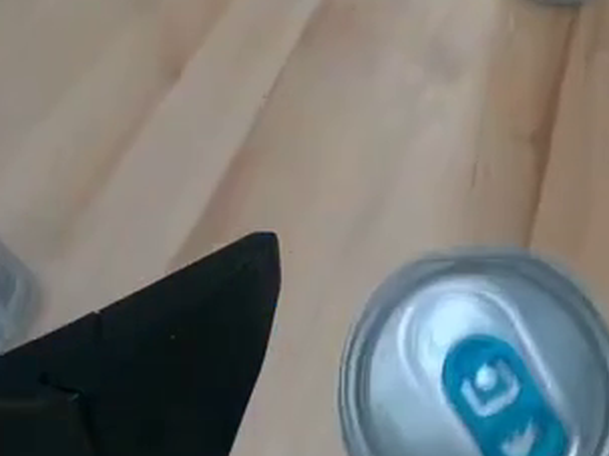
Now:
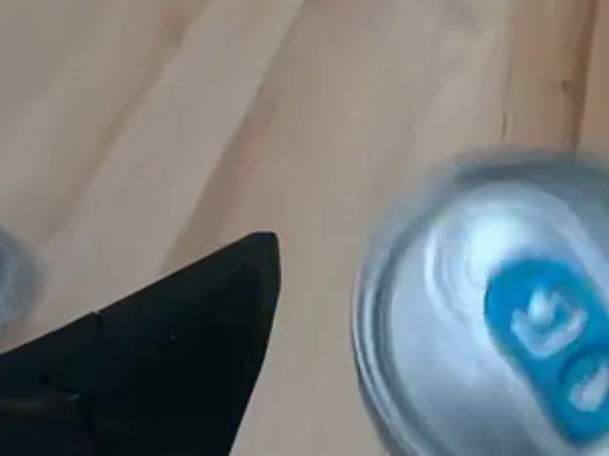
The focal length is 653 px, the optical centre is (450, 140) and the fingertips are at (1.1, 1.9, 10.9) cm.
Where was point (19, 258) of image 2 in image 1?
[24, 278]
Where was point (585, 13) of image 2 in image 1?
[556, 68]
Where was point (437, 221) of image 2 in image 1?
[410, 302]
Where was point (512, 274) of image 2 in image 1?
[465, 349]
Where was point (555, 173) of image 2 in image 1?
[506, 268]
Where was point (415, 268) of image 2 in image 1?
[390, 337]
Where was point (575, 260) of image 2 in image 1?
[516, 341]
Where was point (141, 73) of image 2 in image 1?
[141, 103]
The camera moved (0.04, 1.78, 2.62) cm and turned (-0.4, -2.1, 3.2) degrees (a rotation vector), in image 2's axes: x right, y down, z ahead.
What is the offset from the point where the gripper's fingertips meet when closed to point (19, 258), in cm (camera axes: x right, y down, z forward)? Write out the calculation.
Same point in image 1: (24, 278)
Lens distortion: small
Without the rotation = (24, 278) rotated by (0.4, 2.1, -3.2) degrees = (66, 293)
Disparity in x = 66 - 19 = 47 px
Pixels from centre = 66 - 450 = -384 px
Depth = (focal length × move right - pixels from centre × move ahead) / disparity = (653 × 0.04 - (-384) × 2.62) / 47 = (26.12 - (-1006.08)) / 47 = 1032.2 / 47 = 22.0 cm
Right of the camera ≈ -14.7 cm
Down from the camera ≈ 4.0 cm
From the fingertips = (right, down, depth) - fingertips = (-14.7, 4.0, 22.0) - (1.1, 1.9, 10.9) = (-15.8, 2.1, 11.1) cm
Between the fingers? no
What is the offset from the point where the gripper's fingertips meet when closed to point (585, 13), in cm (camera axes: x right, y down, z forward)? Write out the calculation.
Same point in image 1: (556, 68)
Lens distortion: small
Without the rotation = (556, 68) rotated by (0.4, 2.1, -3.2) degrees = (576, 56)
Disparity in y = 56 - 13 = 43 px
Pixels from centre = 56 - 140 = -84 px
Depth = (focal length × move down - pixels from centre × move ahead) / disparity = (653 × 1.78 - (-84) × 2.62) / 43 = (1162.34 - (-220.08)) / 43 = 1382.42 / 43 = 32.1 cm
Right of the camera = (x - centre x) × depth / focal length = (585 - 450) × 32.1 / 653 = 6.6 cm
Down from the camera = (y - centre y) × depth / focal length = (13 - 140) × 32.1 / 653 = -6.2 cm
From the fingertips = (right, down, depth) - fingertips = (6.6, -6.2, 32.1) - (1.1, 1.9, 10.9) = (5.5, -8.1, 21.2) cm
Between the fingers? no
